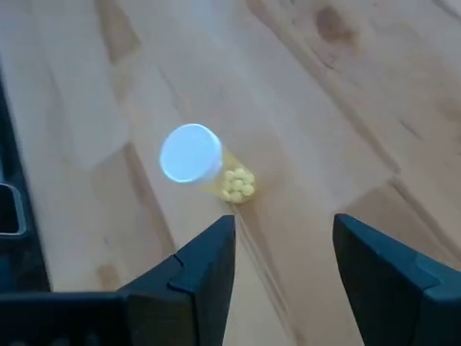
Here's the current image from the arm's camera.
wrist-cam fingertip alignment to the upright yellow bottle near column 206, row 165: 0.032 m left / 0.014 m up
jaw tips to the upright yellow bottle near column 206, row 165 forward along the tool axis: 0.023 m
